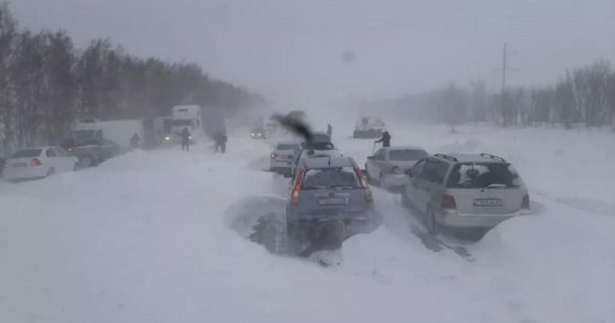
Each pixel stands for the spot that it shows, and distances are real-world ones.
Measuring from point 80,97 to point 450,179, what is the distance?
34.4 meters

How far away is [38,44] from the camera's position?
32875mm

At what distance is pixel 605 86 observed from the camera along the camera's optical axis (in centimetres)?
4225

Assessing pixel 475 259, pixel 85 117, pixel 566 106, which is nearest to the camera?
pixel 475 259

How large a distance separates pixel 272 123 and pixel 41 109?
2954cm

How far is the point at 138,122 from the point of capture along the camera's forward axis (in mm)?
37750

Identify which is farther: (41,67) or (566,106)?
(566,106)

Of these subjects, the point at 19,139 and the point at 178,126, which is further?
the point at 178,126

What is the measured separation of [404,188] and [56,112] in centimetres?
2899

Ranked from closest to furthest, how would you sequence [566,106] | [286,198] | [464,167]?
[464,167]
[286,198]
[566,106]

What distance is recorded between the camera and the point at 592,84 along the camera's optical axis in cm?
4394

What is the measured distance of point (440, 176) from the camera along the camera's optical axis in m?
10.3

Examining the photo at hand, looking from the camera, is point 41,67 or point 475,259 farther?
point 41,67

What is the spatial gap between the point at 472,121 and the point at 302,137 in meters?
42.8

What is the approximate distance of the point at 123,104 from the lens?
157 feet

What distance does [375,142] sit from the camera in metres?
23.8

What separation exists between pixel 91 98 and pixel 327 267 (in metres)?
35.8

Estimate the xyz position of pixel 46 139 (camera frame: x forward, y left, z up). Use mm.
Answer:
(35062, 16848, 1408)

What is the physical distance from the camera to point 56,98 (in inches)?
1366

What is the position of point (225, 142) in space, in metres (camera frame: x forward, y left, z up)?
(32.72, 4.96, 1.13)

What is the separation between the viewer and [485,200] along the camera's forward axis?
9547 millimetres

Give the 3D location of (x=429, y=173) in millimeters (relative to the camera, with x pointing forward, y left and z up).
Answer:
(11078, -2486, -236)

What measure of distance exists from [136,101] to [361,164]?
31.0 meters
